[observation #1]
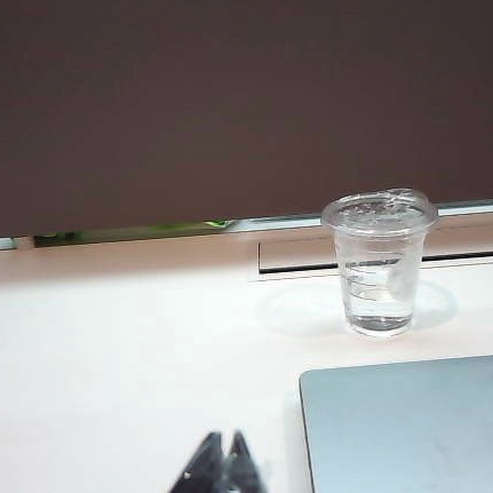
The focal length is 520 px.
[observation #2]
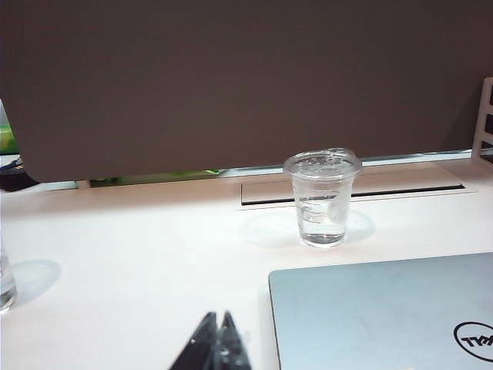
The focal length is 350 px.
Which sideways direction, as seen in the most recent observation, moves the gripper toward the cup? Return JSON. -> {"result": "right"}
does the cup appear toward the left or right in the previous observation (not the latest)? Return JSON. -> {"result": "right"}
